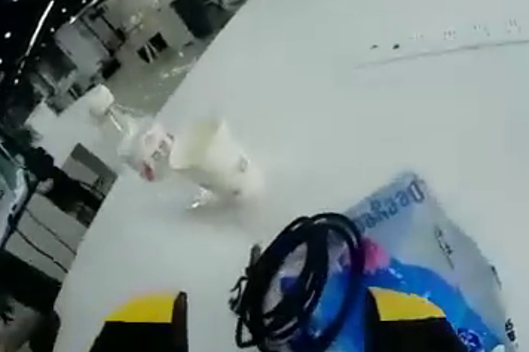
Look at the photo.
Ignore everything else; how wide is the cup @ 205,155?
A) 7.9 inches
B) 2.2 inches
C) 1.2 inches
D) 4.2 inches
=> B) 2.2 inches
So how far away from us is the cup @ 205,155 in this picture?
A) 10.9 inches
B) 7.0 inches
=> A) 10.9 inches
